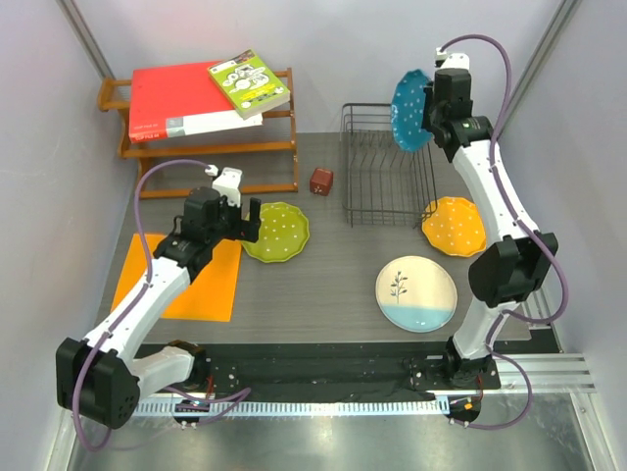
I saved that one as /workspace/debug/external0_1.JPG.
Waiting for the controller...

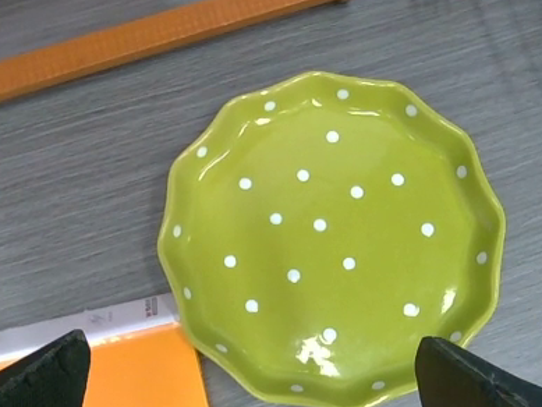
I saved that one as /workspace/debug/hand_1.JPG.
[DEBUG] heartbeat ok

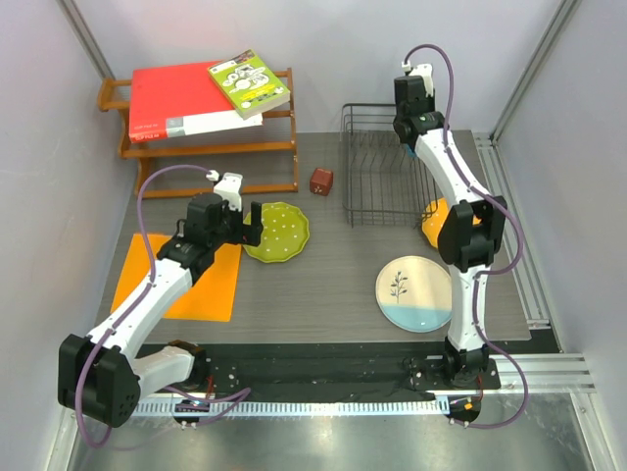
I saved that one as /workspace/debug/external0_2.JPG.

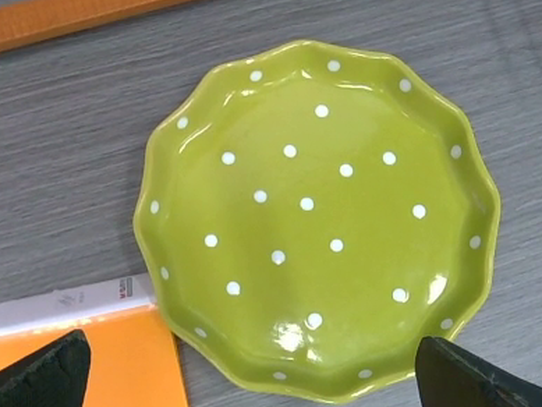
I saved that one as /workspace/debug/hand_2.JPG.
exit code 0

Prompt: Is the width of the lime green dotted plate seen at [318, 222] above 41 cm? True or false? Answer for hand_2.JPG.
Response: false

